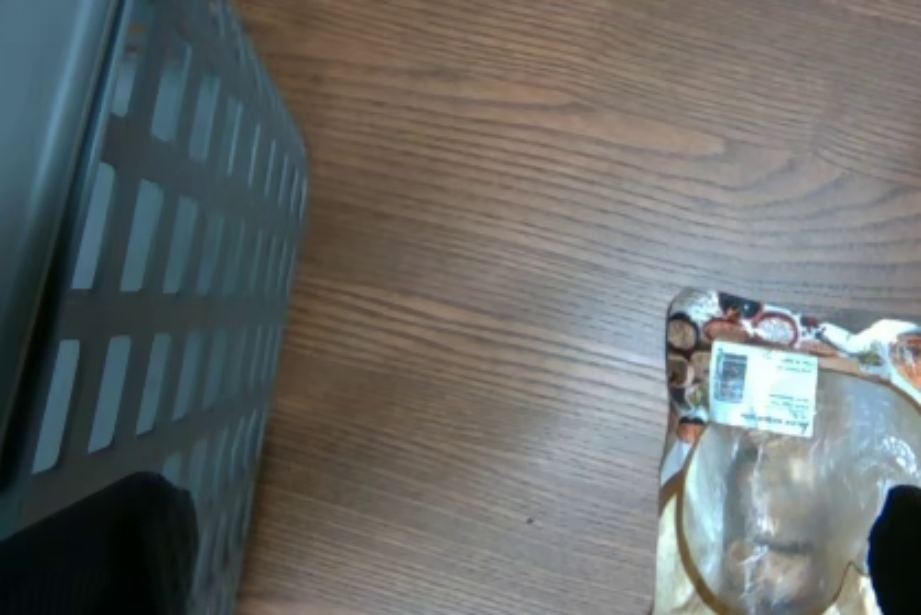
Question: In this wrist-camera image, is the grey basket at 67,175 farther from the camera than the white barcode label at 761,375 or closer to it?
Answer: closer

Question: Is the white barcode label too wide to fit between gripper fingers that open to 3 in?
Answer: no

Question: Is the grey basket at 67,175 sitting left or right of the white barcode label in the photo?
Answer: left

